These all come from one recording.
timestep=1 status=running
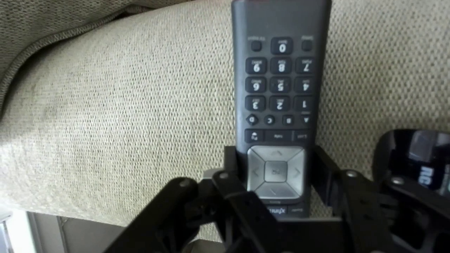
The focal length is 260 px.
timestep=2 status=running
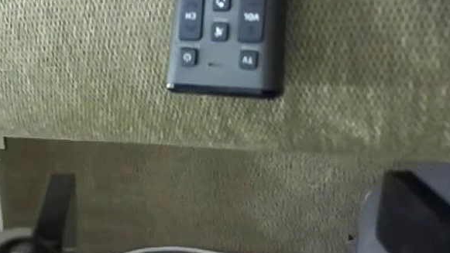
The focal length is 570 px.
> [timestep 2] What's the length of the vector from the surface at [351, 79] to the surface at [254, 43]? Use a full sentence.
Taking depth into account, the surface at [351, 79] and the surface at [254, 43] are 6cm apart.
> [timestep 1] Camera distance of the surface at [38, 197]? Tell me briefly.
The depth at the surface at [38, 197] is 32cm.
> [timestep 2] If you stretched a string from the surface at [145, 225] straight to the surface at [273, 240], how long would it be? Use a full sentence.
Taking depth into account, the surface at [145, 225] and the surface at [273, 240] are 27cm apart.
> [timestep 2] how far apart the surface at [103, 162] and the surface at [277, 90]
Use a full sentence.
From the surface at [103, 162] to the surface at [277, 90] it is 96cm.
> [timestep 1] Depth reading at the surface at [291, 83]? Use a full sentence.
Seen from the camera, the surface at [291, 83] lies at a depth of 13cm.
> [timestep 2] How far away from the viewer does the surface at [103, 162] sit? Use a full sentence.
Relative to the camera, the surface at [103, 162] sits at a depth of 116cm.
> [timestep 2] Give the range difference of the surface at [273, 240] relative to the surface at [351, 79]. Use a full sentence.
The surface at [273, 240] is more remote from the camera than the surface at [351, 79] by 85cm.
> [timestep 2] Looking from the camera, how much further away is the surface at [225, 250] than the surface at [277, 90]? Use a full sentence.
Seen from the camera, the surface at [225, 250] lies further off than the surface at [277, 90] by about 91cm.
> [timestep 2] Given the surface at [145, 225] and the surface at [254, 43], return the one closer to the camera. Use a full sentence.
Weighing the surface at [145, 225] against the surface at [254, 43] for camera distance, the nearer is the surface at [254, 43].
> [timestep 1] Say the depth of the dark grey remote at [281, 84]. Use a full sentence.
The photo places the dark grey remote at [281, 84] at a depth of 13cm.
